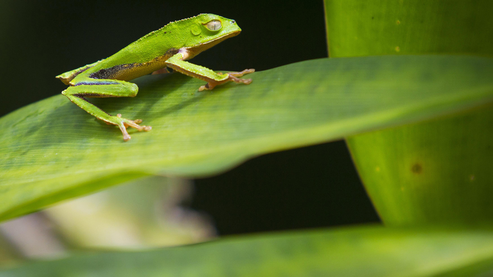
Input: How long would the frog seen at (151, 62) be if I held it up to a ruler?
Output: 45 millimeters
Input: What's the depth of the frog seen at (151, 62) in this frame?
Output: 104 millimeters
